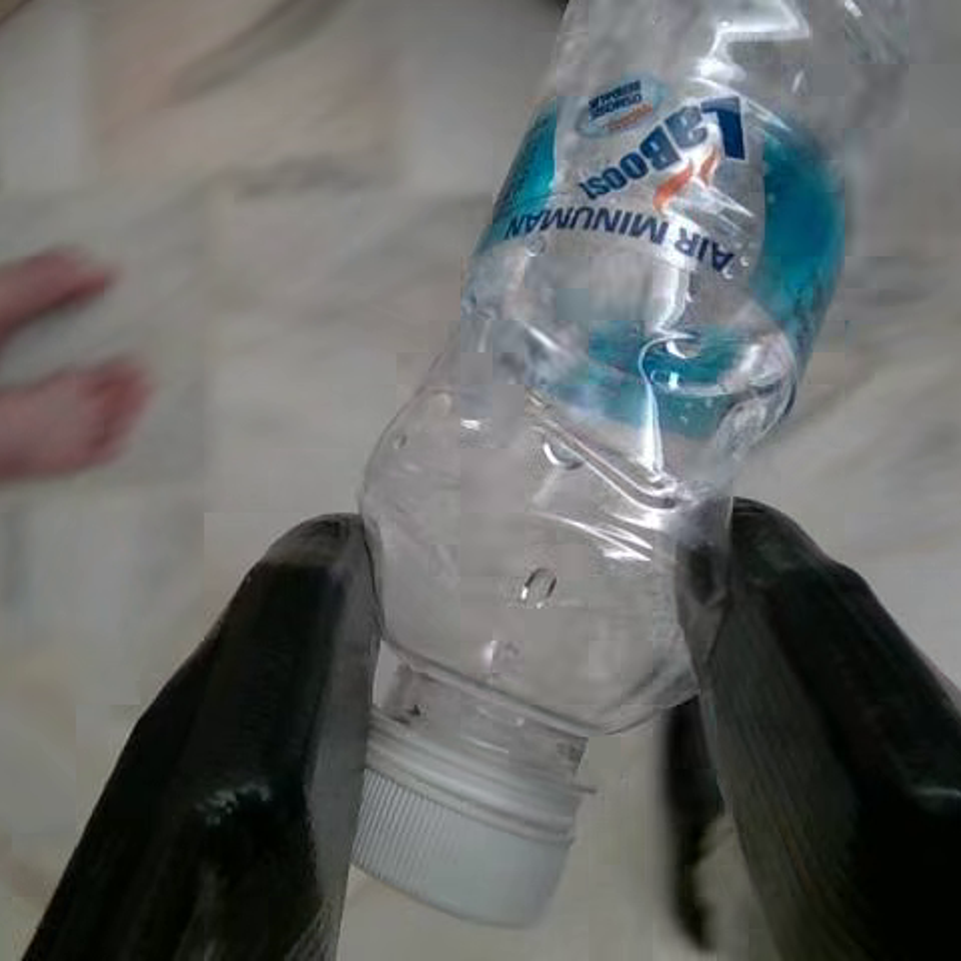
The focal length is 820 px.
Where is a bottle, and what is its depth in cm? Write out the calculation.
Position in the image: (657, 259)
Edge pixels: (431, 371), (731, 476)
Size in the image = √((731 − 431)² + (476 − 371)²) = 318 px
Actual size ≈ 4.1 cm
Distance from the camera = focal length × actual size / size in the image = 820 × 4.1 / 318 = 10.6 cm
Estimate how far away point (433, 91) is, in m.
0.833
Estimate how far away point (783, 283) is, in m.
0.102
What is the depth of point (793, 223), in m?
0.103
